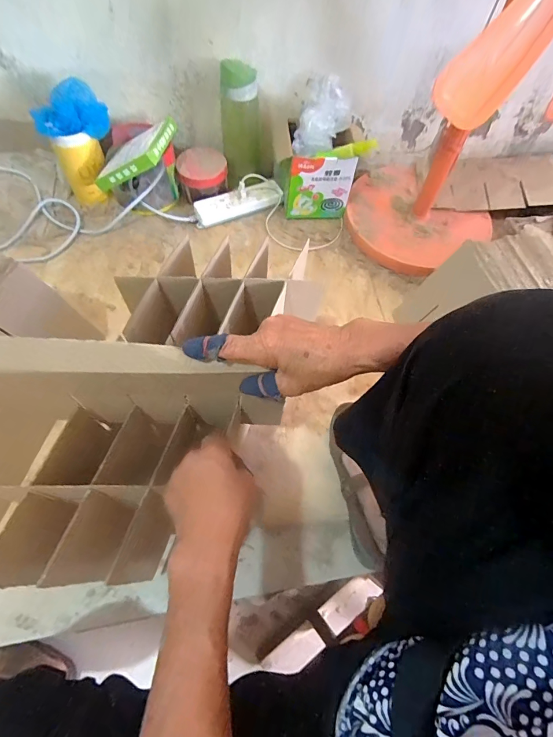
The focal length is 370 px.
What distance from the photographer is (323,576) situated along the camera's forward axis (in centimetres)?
50.9

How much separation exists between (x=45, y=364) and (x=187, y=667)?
10.17 inches

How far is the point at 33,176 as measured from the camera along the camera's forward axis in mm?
801

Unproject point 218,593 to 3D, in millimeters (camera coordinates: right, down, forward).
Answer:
(-42, 165, 268)

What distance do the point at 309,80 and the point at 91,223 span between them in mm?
536

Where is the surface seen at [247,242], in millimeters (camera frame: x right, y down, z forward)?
(-61, -265, 767)

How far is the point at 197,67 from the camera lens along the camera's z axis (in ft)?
2.328

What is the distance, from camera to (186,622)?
10.03 inches

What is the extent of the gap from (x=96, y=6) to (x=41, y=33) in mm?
120

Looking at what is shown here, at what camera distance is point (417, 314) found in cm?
66.0

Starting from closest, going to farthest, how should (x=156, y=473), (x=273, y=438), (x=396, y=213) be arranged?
(x=156, y=473), (x=273, y=438), (x=396, y=213)

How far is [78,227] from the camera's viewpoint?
2.518ft

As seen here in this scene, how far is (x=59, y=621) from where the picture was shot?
0.471 meters

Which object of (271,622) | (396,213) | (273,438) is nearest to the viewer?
(273,438)

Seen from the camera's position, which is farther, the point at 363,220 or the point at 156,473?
the point at 363,220

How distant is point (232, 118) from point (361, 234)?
1.127 feet

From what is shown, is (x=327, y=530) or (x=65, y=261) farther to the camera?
(x=65, y=261)

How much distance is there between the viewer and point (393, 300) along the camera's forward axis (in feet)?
2.335

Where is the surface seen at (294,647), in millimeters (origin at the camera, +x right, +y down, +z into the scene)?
(31, 495, 647)

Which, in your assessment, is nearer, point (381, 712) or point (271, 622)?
point (381, 712)

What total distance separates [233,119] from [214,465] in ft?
2.313

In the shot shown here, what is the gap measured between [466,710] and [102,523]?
33.1 centimetres

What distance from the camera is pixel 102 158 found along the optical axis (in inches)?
29.08
